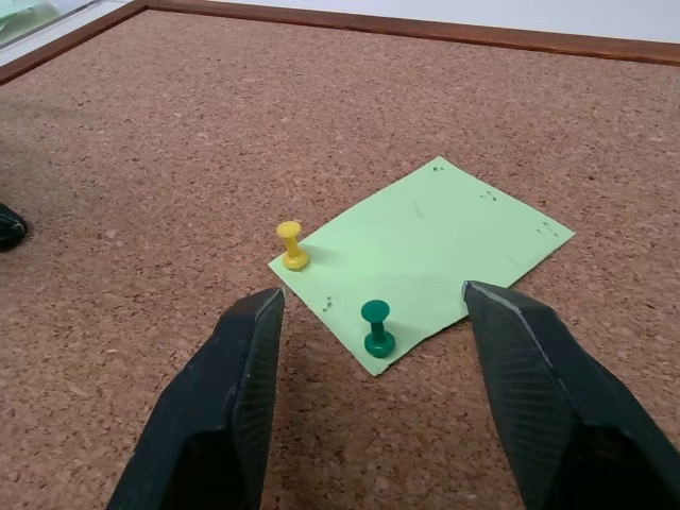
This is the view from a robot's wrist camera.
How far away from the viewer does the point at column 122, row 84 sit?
~0.223 meters
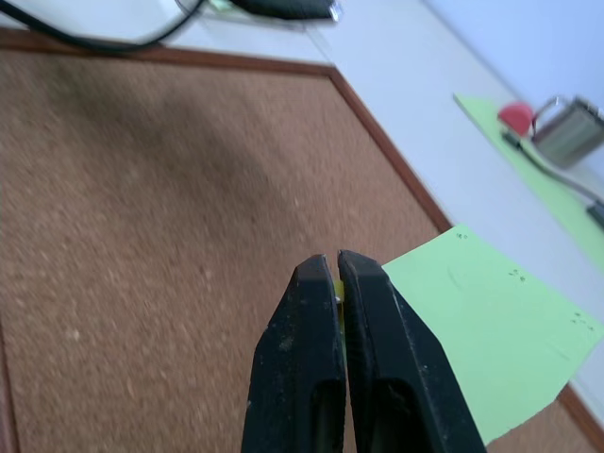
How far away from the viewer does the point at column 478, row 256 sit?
~0.126 meters
